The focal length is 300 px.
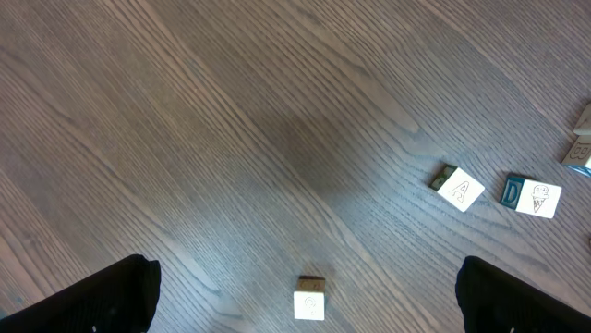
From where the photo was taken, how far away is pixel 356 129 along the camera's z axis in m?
0.312

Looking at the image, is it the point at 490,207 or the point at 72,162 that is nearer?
the point at 490,207

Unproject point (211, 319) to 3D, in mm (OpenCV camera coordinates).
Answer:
(-102, 181, 356)

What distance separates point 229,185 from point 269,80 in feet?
0.405

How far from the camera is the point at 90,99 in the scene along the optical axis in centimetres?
35.4

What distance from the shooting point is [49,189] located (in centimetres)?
37.3

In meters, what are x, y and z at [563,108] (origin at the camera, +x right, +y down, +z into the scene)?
(0.255, -0.056, 0.282)

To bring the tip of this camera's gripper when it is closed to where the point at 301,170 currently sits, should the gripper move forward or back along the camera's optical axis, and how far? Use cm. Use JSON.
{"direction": "forward", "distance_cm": 22.8}

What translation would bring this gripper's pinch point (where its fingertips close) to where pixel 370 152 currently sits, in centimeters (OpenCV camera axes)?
(7.8, -5.0, 21.6)

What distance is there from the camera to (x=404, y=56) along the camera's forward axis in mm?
300

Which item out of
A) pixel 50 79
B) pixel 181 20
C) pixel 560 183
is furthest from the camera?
pixel 50 79

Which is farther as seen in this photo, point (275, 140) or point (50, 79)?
point (50, 79)

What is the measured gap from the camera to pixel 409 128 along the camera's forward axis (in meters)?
0.304

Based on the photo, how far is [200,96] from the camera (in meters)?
0.333

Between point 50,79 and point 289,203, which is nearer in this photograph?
point 289,203

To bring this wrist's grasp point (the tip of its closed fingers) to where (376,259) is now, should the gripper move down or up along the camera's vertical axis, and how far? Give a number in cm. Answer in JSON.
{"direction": "down", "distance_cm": 6.4}

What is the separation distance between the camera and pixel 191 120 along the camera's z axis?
0.337 meters

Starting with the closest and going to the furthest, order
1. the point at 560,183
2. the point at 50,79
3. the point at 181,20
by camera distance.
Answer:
the point at 560,183, the point at 181,20, the point at 50,79

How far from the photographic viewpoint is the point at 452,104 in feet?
0.972

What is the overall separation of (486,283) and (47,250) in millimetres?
483

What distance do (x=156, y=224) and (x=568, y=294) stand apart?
0.443 meters

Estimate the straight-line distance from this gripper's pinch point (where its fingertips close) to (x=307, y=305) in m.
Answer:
0.235

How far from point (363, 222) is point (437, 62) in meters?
0.178

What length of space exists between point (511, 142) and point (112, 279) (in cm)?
34.0

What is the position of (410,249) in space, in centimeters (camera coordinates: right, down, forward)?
(12.0, 8.5, 31.4)

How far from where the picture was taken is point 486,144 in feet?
0.967

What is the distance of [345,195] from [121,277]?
259 millimetres
